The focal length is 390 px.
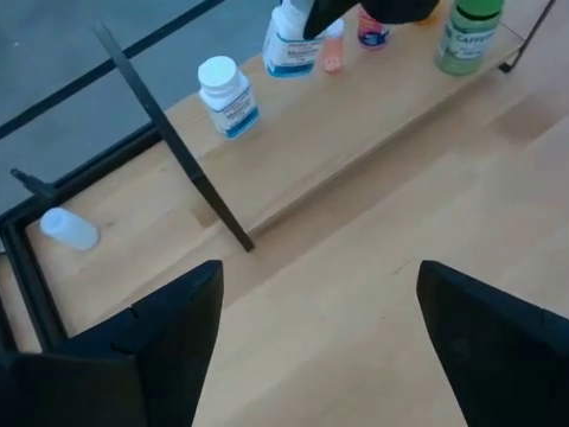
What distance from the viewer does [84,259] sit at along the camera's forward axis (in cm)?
46.4

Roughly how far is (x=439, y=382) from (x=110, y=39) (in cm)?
44.1

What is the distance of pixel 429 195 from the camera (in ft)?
1.439

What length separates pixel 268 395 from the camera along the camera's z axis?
38.1cm

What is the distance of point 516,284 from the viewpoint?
390mm

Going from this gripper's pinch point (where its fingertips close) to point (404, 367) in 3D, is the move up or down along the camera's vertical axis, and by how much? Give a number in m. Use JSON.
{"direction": "down", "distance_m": 0.131}

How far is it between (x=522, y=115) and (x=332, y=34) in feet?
0.829

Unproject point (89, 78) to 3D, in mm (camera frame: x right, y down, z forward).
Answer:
(-900, -620, 1760)

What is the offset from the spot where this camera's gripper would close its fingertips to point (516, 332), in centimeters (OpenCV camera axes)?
(3.0, 0.1, -4.3)

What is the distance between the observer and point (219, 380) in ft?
1.288

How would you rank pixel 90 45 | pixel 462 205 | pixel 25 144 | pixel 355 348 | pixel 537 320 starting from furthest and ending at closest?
pixel 90 45 → pixel 25 144 → pixel 462 205 → pixel 355 348 → pixel 537 320

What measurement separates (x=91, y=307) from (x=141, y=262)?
75 mm

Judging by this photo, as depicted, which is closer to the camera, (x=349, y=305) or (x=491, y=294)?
(x=491, y=294)

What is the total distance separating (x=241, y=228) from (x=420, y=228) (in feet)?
0.652

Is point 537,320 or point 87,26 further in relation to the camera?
point 87,26

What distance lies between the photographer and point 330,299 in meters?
0.409

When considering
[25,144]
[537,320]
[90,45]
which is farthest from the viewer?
[90,45]

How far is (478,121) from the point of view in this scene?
46.6 cm

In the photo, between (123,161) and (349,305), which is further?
(123,161)

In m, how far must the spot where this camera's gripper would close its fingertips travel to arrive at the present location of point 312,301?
0.311

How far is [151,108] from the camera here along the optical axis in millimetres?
304

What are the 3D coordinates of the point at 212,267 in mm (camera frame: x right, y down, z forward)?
(-19, 14, 101)

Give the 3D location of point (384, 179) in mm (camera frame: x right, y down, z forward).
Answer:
(118, -40, 453)

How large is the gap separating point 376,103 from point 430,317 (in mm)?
381

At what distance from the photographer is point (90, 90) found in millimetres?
1737

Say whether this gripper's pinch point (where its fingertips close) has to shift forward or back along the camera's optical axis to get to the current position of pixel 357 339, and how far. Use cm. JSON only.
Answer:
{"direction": "forward", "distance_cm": 28.0}

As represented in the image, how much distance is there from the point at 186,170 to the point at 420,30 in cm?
36.8
